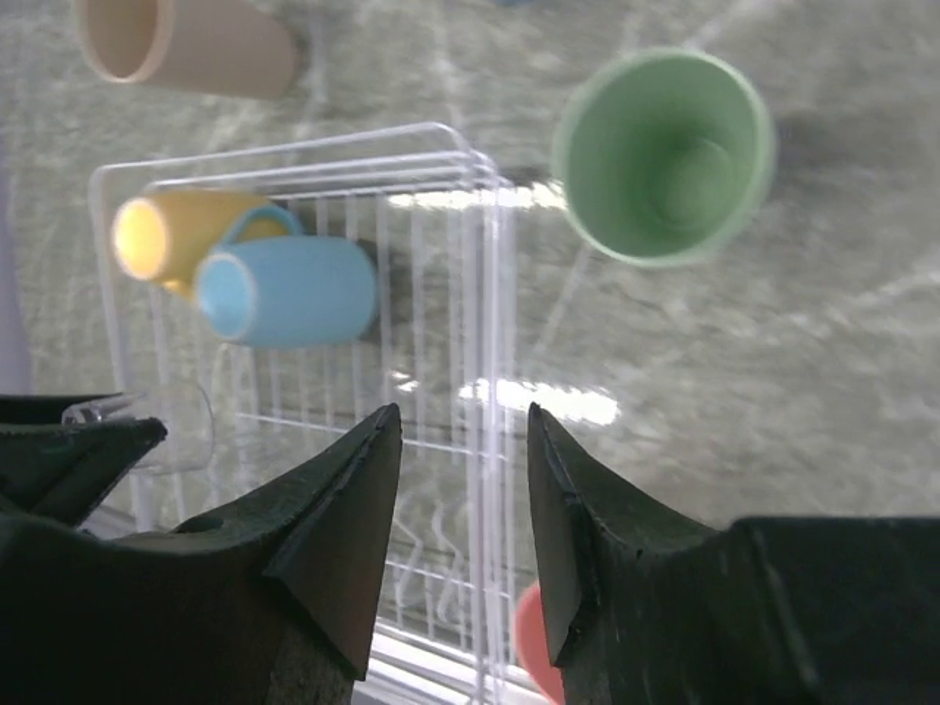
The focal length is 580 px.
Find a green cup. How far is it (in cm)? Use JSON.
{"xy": [664, 157], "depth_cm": 35.2}
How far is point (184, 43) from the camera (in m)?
0.360
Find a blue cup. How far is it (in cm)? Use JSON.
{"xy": [295, 290], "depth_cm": 37.6}
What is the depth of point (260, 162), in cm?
49.4
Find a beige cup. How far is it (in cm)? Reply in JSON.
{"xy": [223, 47], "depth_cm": 38.9}
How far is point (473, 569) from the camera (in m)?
0.471
